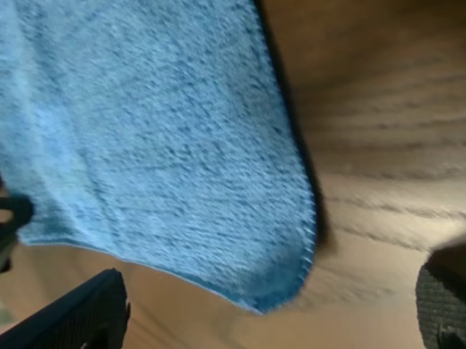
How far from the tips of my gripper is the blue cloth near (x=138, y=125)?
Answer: 0.098 m
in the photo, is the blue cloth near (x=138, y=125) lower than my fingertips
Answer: no
